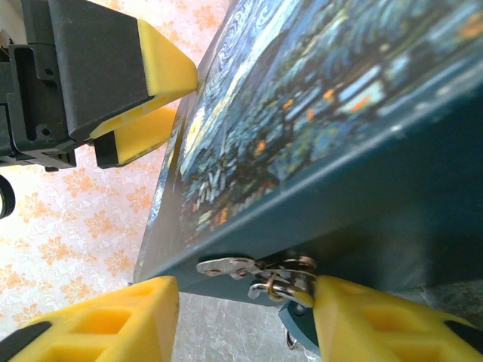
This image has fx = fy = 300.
1. Side offset from my fingertips to the teal padlock located at (298, 329)?
It comes to 1.9 cm to the right.
2. vertical offset, wrist-cam image, gripper line to the teal padlock located at (298, 329)
Shift 2.3 cm down to line up.
